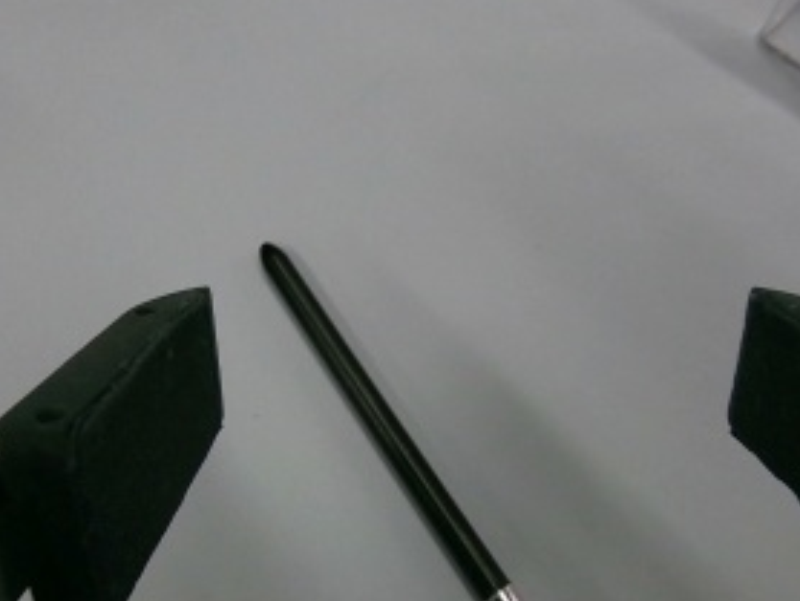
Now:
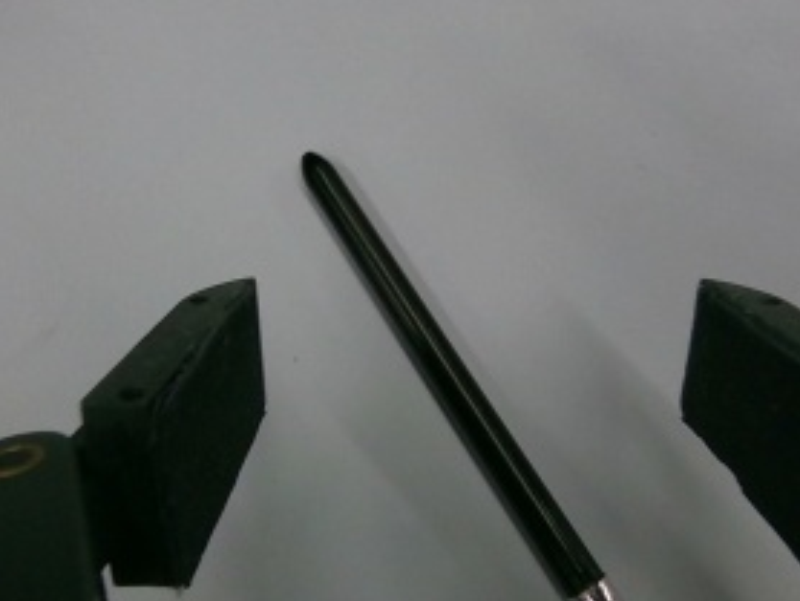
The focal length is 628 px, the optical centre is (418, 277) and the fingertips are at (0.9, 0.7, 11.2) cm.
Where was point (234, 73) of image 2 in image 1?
[202, 176]
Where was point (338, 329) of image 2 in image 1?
[294, 393]
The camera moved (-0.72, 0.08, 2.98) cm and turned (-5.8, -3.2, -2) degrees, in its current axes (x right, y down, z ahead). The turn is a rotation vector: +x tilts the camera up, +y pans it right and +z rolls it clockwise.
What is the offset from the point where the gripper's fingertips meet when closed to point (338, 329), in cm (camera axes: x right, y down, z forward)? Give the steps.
Same point in image 1: (294, 393)
Lens distortion: small
Corrected for the turn = (294, 393) rotated by (5.8, 3.2, 2) degrees = (329, 324)
Parallax in x = 329 − 338 = -9 px, too small to triangulate
Depth ≈ 12.9 cm
Right of the camera = (x − centre x) × depth / focal length = (338 − 418) × 12.9 / 628 = -1.6 cm
Down from the camera = (y − centre y) × depth / focal length = (329 − 277) × 12.9 / 628 = 1.1 cm
Offset = (right, down, depth) − fingertips = (-1.6, 1.1, 12.9) − (0.9, 0.7, 11.2) = (-2.5, 0.4, 1.7) cm
Between the fingers? maybe
